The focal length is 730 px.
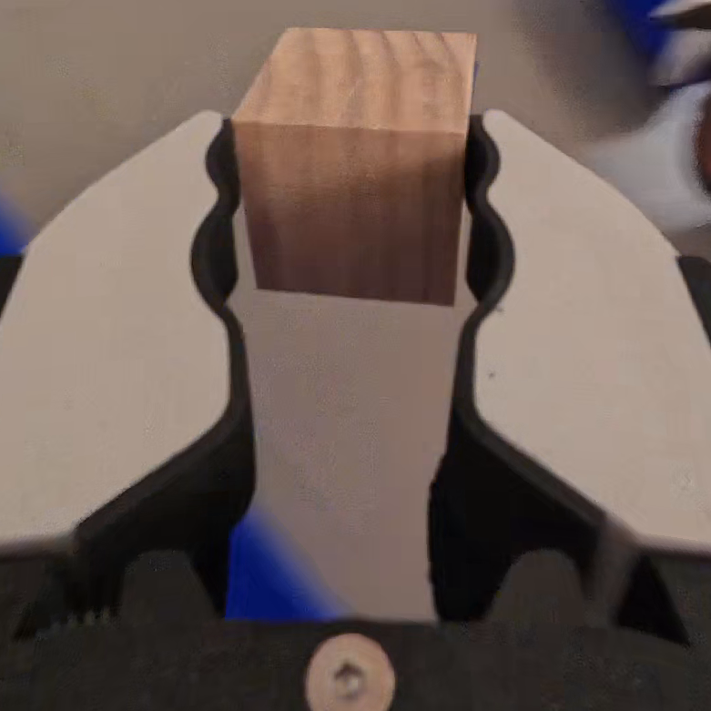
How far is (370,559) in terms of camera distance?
0.336 meters

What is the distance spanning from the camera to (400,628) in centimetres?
5.8

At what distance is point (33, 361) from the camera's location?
0.080m

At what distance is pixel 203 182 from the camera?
10.3 cm

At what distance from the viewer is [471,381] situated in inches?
3.08

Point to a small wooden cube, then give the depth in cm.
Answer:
(359,166), 11.7 cm
